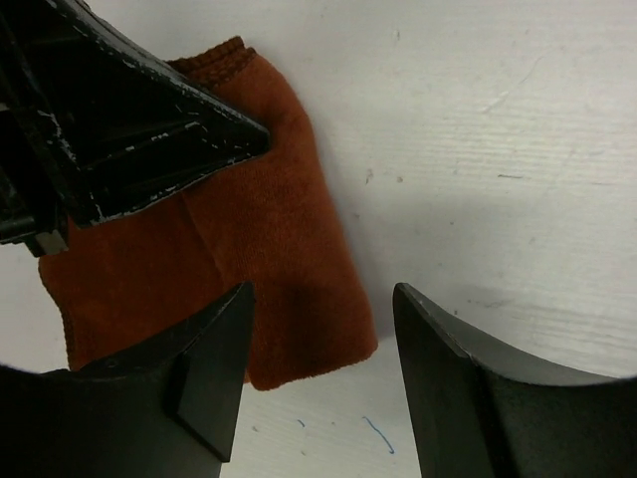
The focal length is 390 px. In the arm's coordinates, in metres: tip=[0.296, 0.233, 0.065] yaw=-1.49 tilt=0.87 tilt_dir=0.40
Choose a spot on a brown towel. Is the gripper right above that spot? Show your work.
Brown towel: at (260, 223)
Going straight down, the gripper lands at: (348, 280)
Error right in the image ≈ -0.036 m
Error up in the image ≈ 0.026 m
Image right, in the arm's axes = (cos(yaw), sin(yaw)) = (cos(-1.49), sin(-1.49)) = (0.081, -0.997)
Image up, in the arm's axes = (-sin(yaw), cos(yaw)) = (0.997, 0.081)
Move = error right × image right + error up × image up = -0.036 × (0.081, -0.997) + 0.026 × (0.997, 0.081) = (0.023, 0.038) m
Target = tip + move = (0.296, 0.233) + (0.023, 0.038) = (0.319, 0.271) m
Length of the move = √(0.023² + 0.038²) = 0.044 m
Lined up (within 0.02 m)? 0.044 ≥ 0.02, so no
